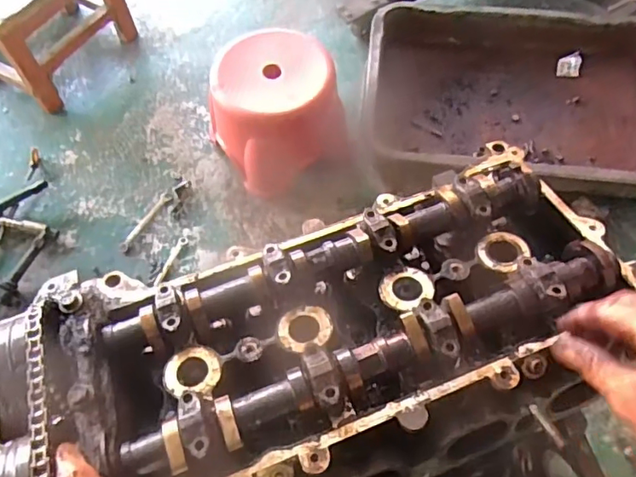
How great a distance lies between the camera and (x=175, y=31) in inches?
49.19

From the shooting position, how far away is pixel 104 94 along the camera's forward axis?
1.195 metres

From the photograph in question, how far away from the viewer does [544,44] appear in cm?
112.1

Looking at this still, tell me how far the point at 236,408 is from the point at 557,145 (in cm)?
103.4

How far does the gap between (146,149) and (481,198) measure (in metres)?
0.858

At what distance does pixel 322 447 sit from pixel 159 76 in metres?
1.058

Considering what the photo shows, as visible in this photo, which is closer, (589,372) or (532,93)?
(589,372)

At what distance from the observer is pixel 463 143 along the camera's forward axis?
1166mm

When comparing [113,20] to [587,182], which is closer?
[587,182]

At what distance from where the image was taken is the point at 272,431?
38.2 centimetres

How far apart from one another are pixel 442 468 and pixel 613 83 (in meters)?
1.000

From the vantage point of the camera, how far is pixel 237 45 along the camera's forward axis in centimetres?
94.3

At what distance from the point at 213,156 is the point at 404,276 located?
0.755 metres

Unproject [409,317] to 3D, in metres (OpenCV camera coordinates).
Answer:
(0.064, 0.055, 0.378)

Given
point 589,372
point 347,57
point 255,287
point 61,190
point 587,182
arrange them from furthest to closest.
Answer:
point 347,57, point 61,190, point 587,182, point 255,287, point 589,372

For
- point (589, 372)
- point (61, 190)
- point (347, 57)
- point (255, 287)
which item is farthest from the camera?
point (347, 57)

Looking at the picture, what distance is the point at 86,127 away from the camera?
1.149 metres

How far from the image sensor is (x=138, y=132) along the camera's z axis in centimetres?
114.7

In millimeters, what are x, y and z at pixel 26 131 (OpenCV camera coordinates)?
(-614, -225, 1139)

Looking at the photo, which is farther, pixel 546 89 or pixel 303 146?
pixel 546 89

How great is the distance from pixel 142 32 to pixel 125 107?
209mm

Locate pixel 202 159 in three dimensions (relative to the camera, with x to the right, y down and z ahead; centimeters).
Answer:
(-23.4, -16.0, 109.9)

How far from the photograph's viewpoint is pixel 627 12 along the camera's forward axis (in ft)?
3.690
